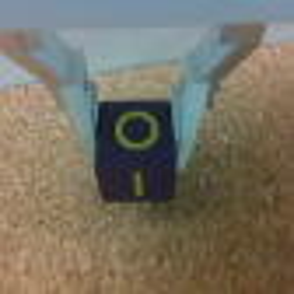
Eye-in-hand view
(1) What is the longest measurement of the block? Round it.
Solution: 2 inches.
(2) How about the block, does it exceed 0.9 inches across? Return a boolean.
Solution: True
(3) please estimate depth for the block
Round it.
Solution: 7 inches.
